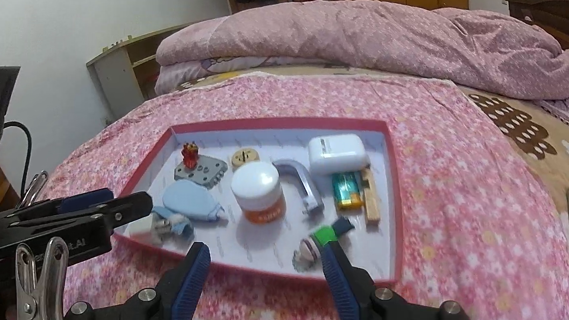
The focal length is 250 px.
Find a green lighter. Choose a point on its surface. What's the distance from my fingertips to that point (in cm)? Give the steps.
Where the fingertips would meet: pixel (269, 251), depth ~ 12.9 cm
Green lighter: pixel (347, 192), depth ~ 21.0 cm
Ahead = object depth - fingertip depth = 21.0 - 12.9 = 8.1 cm
Right of the fingertips ~ 7.0 cm
Down from the fingertips ~ -2.9 cm
Distance = sqrt(ahead**2 + right**2 + down**2) = sqrt(8.1**2 + 7.0**2 + (-2.9)**2) = 11.1 cm
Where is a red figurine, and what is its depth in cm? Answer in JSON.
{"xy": [189, 154], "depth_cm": 28.5}
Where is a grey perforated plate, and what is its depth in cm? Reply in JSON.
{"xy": [203, 174], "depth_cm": 27.2}
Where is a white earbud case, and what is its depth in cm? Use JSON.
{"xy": [337, 154], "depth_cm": 21.6}
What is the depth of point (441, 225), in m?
0.174
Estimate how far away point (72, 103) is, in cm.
113.6
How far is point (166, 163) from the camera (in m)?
0.314
